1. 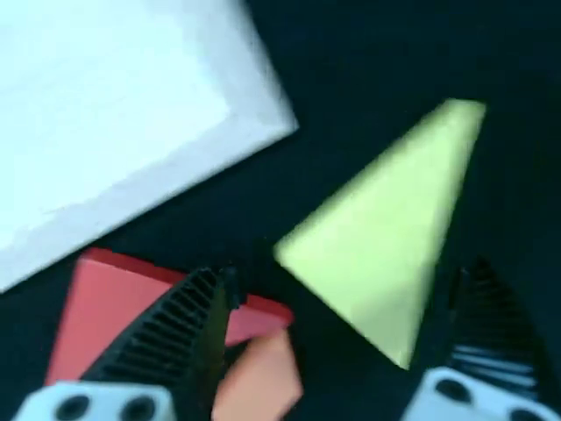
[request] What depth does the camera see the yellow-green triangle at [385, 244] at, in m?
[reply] 0.135
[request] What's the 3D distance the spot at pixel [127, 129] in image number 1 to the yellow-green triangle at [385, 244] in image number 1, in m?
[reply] 0.089
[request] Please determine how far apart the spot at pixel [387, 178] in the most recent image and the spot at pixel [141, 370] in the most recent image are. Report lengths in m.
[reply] 0.087
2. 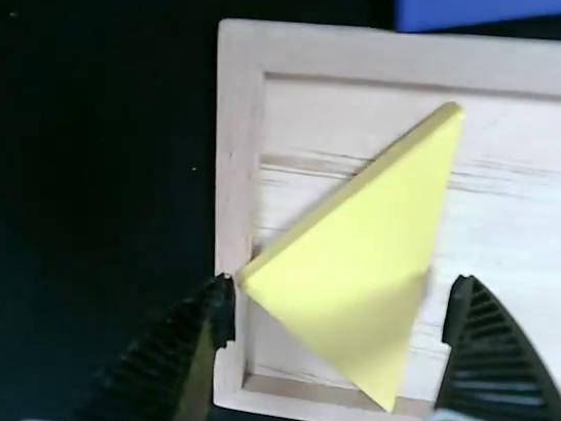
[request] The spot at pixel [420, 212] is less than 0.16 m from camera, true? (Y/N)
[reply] Y
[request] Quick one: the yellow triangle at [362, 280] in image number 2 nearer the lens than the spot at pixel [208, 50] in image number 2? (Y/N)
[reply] N
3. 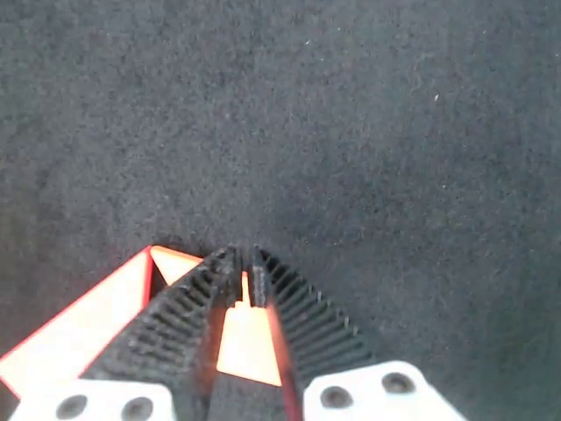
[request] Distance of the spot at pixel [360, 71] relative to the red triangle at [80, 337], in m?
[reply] 0.130
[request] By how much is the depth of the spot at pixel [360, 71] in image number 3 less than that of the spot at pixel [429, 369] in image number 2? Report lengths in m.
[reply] 0.024
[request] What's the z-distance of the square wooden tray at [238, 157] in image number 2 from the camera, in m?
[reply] 0.123
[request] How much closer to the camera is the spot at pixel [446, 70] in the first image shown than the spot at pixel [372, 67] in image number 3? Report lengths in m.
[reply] 0.024
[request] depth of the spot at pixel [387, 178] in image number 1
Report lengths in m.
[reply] 0.124
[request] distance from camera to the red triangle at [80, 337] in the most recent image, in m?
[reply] 0.134
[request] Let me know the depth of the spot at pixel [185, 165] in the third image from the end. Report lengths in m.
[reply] 0.117
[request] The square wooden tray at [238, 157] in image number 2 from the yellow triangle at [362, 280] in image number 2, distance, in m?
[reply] 0.050
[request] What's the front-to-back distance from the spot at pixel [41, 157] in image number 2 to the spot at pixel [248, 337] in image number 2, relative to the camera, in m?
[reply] 0.028
